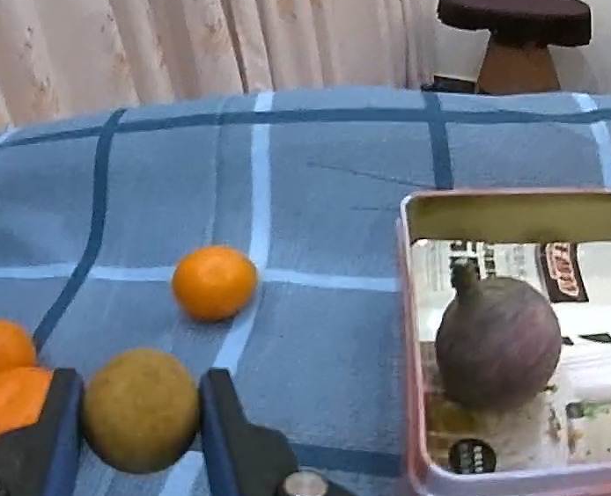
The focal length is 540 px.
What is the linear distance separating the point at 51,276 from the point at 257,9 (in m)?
1.36

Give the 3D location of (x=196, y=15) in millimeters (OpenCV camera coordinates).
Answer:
(-248, -594, 1269)

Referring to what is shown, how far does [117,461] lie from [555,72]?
221.3 centimetres

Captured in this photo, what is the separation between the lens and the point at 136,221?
0.32 meters

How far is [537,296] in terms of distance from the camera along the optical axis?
0.614 ft

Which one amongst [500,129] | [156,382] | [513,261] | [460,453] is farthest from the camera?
[500,129]

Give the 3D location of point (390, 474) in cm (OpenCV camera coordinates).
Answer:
(3.5, 8.1, 18.5)

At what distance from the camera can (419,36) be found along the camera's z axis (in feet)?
7.67

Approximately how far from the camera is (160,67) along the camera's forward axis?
4.203ft

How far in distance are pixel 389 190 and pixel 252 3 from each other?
129.9 cm

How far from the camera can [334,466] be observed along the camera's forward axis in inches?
7.41

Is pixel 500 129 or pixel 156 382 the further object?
pixel 500 129

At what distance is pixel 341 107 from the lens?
320 mm

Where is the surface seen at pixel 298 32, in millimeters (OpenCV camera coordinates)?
(7, -689, 1653)

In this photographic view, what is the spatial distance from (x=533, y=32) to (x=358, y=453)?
191.4 centimetres

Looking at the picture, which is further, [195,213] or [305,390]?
[195,213]

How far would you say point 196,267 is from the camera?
0.25 m

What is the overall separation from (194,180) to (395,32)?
6.924 ft

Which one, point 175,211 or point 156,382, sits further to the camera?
point 175,211

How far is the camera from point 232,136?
0.32 metres

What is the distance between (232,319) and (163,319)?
0.118 feet

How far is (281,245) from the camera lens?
0.980 feet

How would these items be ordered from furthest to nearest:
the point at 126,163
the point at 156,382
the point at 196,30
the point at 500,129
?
the point at 196,30 > the point at 126,163 > the point at 500,129 > the point at 156,382
